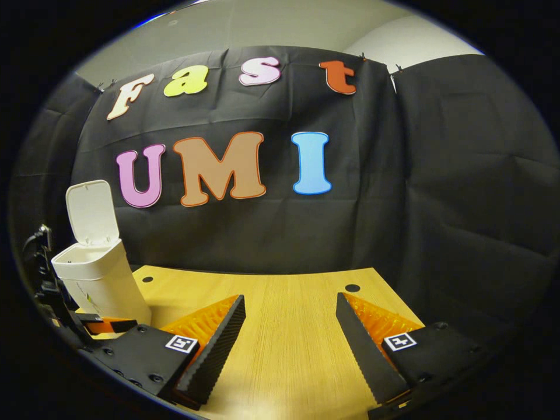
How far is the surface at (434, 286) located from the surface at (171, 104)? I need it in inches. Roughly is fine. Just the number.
61
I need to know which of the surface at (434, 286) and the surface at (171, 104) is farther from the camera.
surface at (171, 104)
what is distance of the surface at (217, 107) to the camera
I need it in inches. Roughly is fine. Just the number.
28
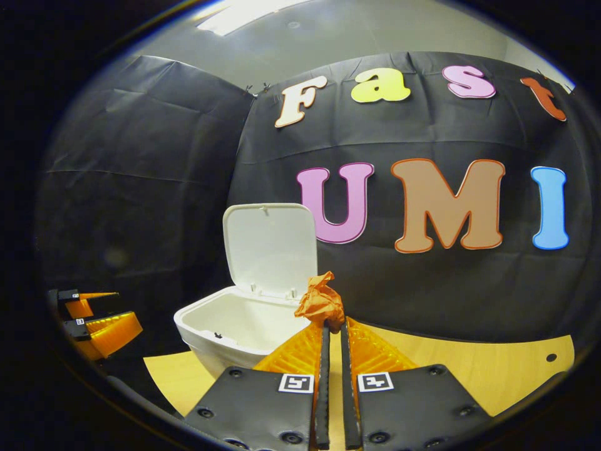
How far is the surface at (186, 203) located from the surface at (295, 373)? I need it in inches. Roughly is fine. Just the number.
41
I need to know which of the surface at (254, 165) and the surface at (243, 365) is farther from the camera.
surface at (254, 165)
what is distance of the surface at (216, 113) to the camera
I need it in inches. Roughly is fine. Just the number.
39
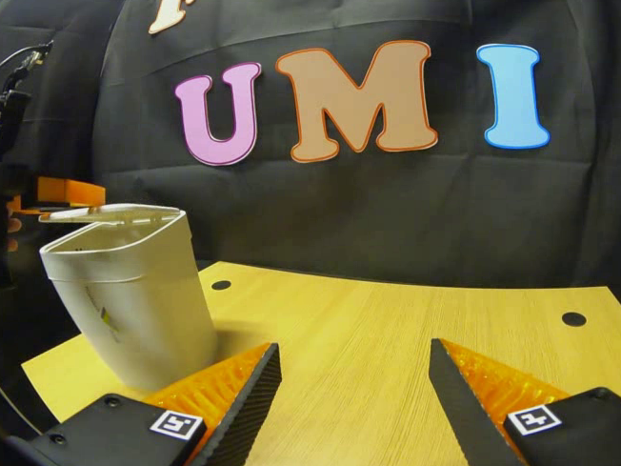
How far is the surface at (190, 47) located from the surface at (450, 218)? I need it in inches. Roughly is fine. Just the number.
39
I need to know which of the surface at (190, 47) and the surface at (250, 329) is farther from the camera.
surface at (190, 47)
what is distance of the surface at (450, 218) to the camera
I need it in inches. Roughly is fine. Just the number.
27
